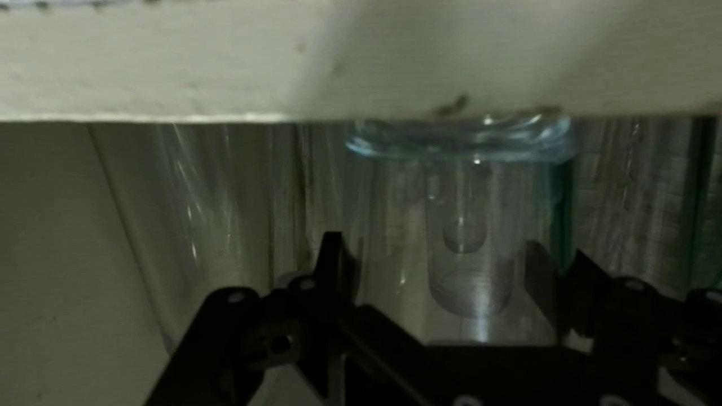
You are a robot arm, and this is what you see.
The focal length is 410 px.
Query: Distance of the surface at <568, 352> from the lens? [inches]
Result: 3.6 inches.
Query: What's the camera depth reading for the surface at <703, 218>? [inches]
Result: 10.6 inches.
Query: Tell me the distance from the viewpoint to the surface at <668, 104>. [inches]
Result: 2.4 inches.
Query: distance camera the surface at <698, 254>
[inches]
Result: 11.0 inches.
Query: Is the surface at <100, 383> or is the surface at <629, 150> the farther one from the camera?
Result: The surface at <629, 150>.
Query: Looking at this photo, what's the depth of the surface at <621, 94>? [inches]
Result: 2.4 inches.
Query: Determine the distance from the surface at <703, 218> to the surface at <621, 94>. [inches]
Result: 10.9 inches.
